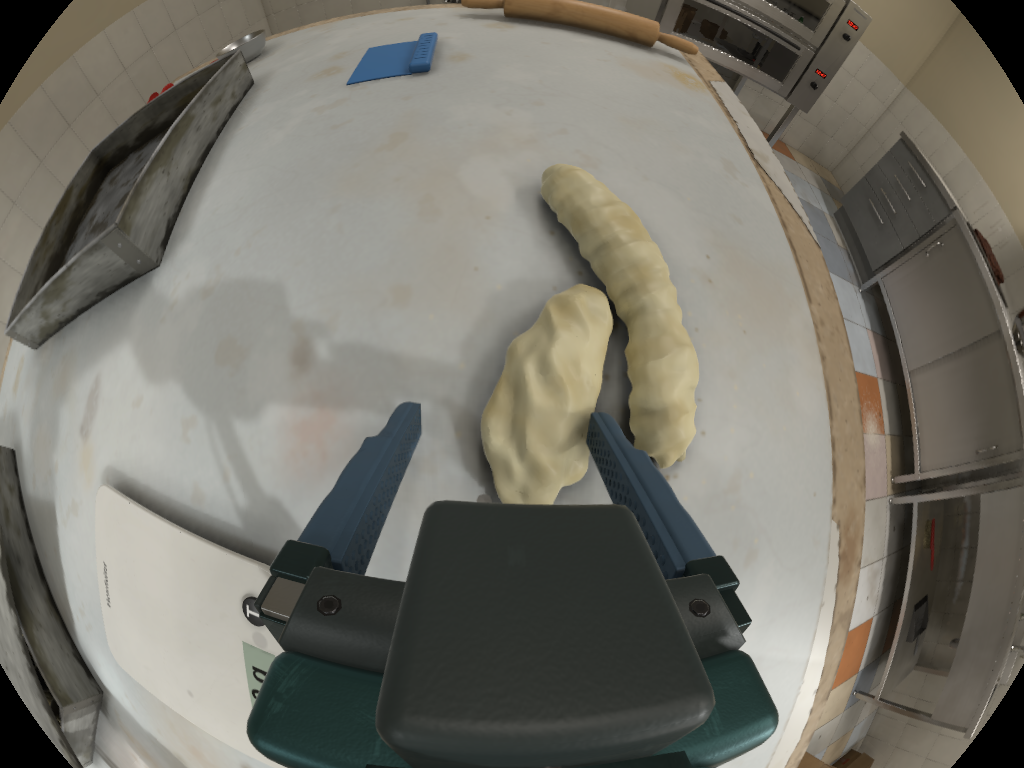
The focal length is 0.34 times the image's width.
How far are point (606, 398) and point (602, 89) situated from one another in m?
0.369

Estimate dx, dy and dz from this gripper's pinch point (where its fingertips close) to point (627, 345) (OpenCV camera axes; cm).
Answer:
(6.9, -4.1, 2.5)

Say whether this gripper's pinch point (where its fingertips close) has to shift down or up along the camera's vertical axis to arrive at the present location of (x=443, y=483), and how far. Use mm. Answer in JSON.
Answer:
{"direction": "down", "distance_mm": 33}

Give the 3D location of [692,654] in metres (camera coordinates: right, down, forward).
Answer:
(0.018, 0.027, 0.024)

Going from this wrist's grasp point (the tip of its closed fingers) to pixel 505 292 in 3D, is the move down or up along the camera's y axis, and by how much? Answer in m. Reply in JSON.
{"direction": "up", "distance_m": 0.075}

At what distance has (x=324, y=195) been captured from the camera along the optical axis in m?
0.224

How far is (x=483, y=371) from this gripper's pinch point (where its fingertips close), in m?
0.039

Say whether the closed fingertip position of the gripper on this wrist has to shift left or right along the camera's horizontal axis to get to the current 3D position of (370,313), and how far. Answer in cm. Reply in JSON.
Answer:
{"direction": "left", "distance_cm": 8.3}

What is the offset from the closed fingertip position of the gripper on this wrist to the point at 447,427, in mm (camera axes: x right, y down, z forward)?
(-31, 4, 16)

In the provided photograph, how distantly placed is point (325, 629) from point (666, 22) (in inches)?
74.50

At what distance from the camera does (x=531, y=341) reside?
0.577 feet

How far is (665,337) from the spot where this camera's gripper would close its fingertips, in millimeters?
97

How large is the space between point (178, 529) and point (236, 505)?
4.9 centimetres

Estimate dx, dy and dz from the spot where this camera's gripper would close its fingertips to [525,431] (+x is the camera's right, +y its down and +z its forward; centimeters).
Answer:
(0.9, 0.2, -1.0)

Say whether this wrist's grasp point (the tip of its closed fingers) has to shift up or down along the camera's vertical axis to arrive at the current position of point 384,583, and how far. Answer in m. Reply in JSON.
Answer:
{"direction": "down", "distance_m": 0.017}

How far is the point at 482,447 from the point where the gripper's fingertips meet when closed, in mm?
24

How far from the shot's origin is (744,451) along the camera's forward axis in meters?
0.192

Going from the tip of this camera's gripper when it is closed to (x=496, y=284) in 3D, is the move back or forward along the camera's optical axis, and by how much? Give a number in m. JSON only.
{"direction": "forward", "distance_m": 0.042}

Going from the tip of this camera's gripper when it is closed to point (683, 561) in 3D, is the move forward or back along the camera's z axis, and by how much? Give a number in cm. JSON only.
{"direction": "back", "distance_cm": 9.2}

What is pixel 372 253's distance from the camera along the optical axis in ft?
0.691
